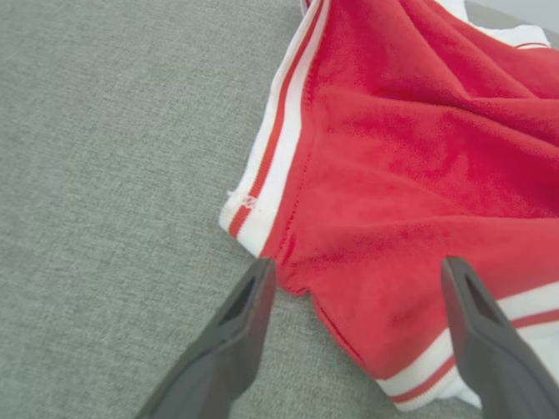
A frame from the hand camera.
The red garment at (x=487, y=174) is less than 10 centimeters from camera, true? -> no
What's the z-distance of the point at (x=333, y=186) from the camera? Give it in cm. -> It's 16.3 centimeters away.
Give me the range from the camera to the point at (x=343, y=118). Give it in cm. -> It's about 18.5 centimeters away.
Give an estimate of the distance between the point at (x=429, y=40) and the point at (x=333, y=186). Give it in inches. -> Approximately 3.7 inches.
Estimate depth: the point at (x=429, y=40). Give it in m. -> It's 0.194 meters away.
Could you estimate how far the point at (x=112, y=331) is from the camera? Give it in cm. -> It's 13.0 centimeters away.
